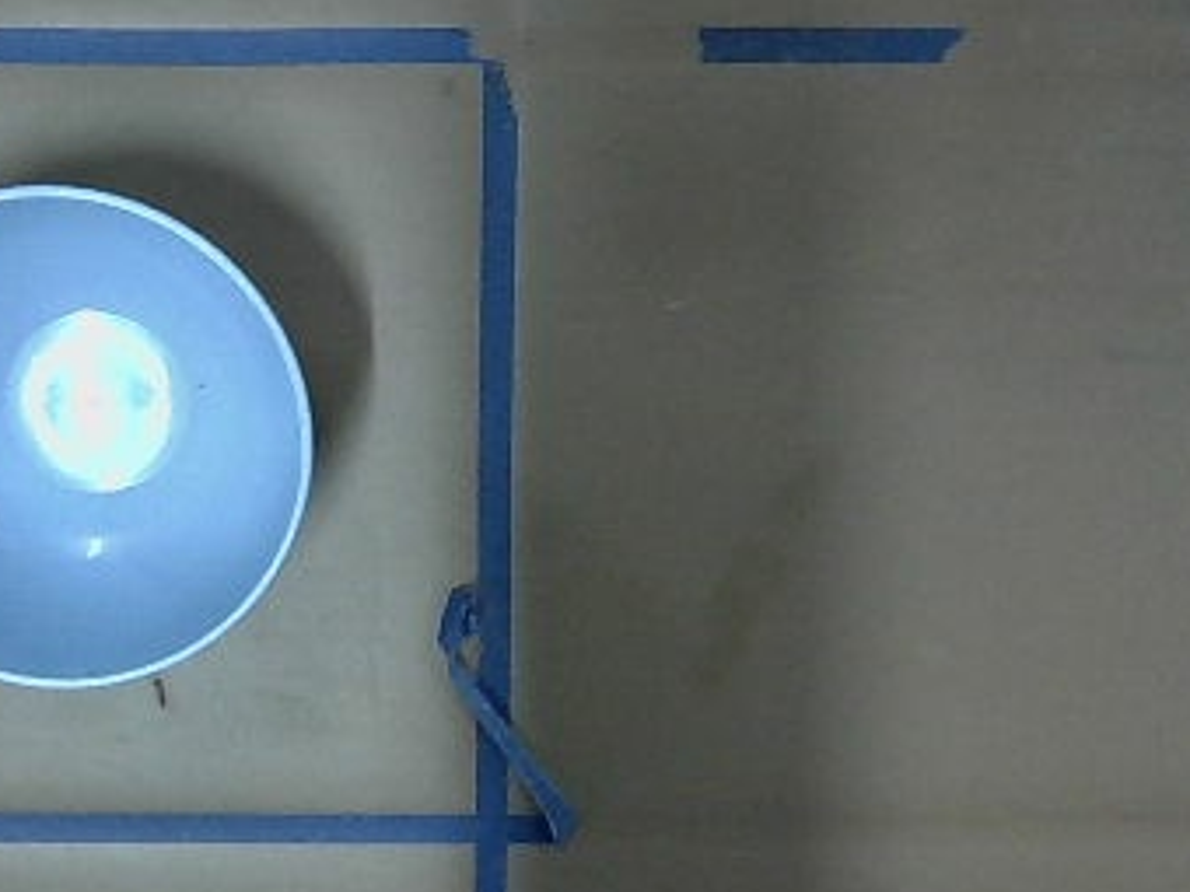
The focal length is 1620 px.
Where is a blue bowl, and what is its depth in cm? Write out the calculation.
Position in the image: (57, 407)
Edges: (56, 187), (56, 687)
Apparent span = 687 - 187 = 500 px
Real span ~ 13.5 cm
Depth = focal length * real span / apparent span = 1620 * 13.5 / 500 = 43.7 cm
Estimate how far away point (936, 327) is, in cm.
47.0
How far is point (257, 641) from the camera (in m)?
0.494
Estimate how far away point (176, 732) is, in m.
0.500
